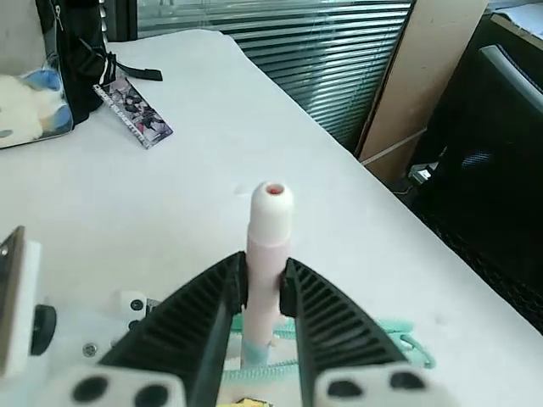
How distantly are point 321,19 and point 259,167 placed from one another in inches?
21.77

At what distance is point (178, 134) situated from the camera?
522 mm

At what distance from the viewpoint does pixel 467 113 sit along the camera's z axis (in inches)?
22.40

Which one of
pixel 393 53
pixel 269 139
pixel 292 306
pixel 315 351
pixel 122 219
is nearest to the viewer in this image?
pixel 315 351

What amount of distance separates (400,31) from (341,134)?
1.243ft

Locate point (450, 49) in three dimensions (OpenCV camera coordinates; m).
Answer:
(0.537, -0.484, 1.205)

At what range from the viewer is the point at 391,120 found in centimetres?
124.0

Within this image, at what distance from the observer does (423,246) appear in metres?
0.49

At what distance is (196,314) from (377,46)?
113.6 centimetres

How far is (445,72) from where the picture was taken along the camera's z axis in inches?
50.60

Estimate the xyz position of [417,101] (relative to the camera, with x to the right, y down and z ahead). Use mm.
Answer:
(455, -340, 1271)

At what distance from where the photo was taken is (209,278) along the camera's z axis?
4.54 inches

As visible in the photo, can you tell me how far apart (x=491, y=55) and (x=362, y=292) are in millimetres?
334

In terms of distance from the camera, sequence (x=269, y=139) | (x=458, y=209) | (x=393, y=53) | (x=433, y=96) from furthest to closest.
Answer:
1. (x=433, y=96)
2. (x=393, y=53)
3. (x=458, y=209)
4. (x=269, y=139)

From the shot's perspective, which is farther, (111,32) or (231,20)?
(231,20)

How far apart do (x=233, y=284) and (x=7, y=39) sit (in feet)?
1.29

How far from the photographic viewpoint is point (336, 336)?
0.311 feet

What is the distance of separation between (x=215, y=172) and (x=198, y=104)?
140 millimetres

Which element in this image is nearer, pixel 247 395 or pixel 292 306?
pixel 292 306

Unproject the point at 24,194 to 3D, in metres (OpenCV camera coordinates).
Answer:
(-0.272, -0.010, 0.409)

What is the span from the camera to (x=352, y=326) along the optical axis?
99 millimetres

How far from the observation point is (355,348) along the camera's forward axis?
3.56 inches

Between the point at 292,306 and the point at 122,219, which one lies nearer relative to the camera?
the point at 292,306
